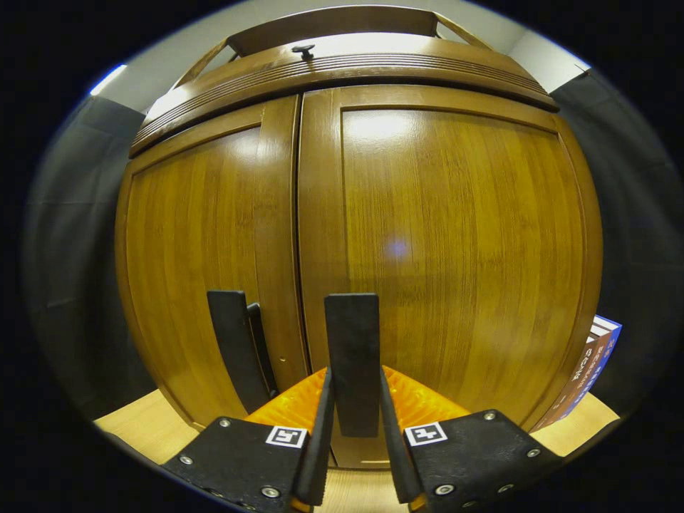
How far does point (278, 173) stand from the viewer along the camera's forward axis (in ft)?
0.453

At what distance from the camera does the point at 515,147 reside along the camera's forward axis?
11.5cm

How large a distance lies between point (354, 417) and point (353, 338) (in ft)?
0.229

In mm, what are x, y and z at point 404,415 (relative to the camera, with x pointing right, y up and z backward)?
(27, -80, -75)

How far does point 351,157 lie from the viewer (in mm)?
135

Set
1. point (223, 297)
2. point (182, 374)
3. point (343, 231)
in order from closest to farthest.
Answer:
point (223, 297)
point (343, 231)
point (182, 374)

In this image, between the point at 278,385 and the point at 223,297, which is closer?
the point at 223,297

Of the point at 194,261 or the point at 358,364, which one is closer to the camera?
the point at 358,364

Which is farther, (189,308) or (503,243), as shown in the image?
(189,308)

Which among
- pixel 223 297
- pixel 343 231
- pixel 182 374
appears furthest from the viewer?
pixel 182 374

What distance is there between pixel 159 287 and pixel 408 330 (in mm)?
218

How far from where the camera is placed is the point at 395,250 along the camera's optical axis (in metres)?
0.135

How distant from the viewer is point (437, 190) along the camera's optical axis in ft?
0.423

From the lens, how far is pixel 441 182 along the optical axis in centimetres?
12.8

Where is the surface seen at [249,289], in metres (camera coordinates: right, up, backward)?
(-0.065, -0.026, -0.147)

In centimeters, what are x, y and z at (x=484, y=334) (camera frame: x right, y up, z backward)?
(10.1, -6.2, -12.9)

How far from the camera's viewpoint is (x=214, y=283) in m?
0.151

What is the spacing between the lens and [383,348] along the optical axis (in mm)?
141

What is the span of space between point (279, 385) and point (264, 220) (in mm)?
136

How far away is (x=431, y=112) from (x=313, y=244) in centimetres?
13.7

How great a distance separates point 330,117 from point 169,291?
208mm

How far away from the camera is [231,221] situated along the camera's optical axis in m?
0.146

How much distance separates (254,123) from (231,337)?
173 mm
